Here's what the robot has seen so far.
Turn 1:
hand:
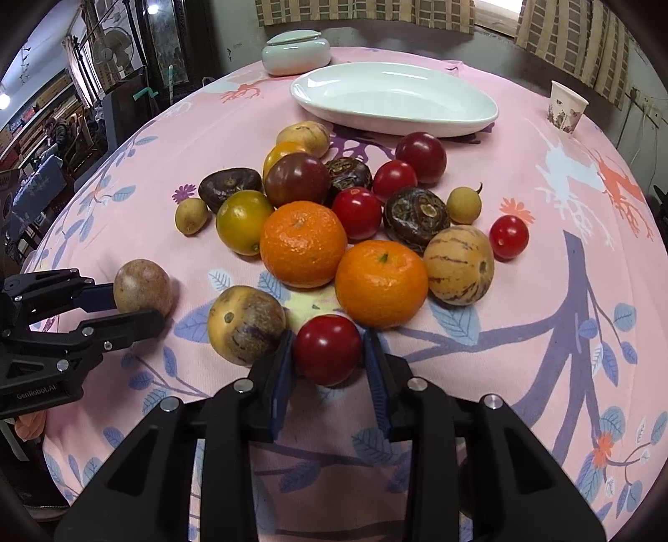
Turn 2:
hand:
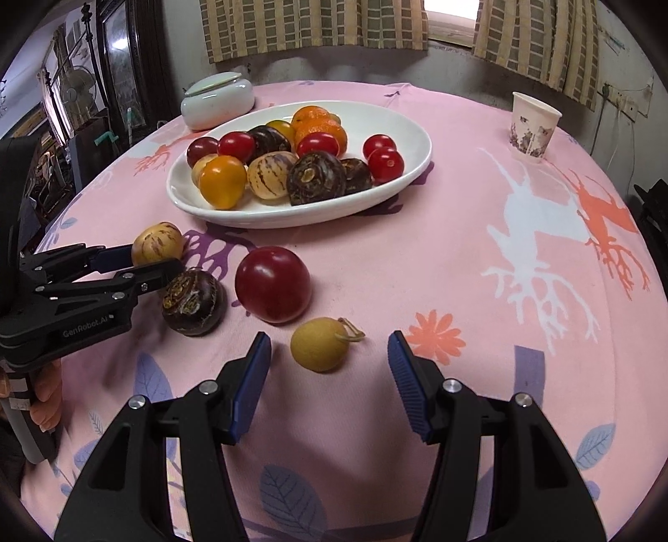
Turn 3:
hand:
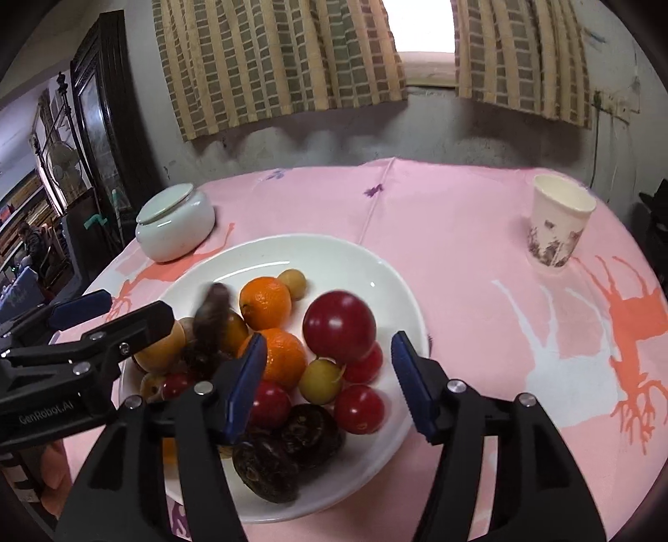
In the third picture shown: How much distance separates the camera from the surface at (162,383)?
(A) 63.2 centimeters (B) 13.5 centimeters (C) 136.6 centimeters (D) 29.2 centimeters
B
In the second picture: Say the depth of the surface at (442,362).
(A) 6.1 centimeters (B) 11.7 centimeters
B
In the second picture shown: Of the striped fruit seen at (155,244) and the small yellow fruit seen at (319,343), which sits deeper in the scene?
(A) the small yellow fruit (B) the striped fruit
B
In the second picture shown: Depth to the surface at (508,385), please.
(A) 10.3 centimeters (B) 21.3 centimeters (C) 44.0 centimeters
A
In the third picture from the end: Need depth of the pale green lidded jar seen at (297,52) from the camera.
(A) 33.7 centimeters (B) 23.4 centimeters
A
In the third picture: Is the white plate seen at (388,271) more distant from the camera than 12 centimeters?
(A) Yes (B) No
A
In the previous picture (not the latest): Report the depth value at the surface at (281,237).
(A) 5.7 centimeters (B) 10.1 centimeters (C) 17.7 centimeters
C
